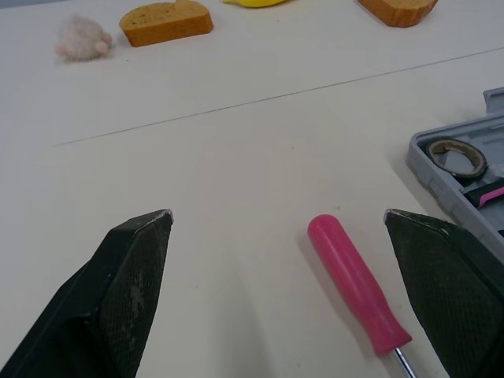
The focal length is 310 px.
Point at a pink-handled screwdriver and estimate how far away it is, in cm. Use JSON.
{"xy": [352, 277], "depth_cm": 17.4}
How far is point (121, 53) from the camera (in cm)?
39.9
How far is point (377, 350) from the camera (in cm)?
15.9
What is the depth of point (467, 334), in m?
0.065
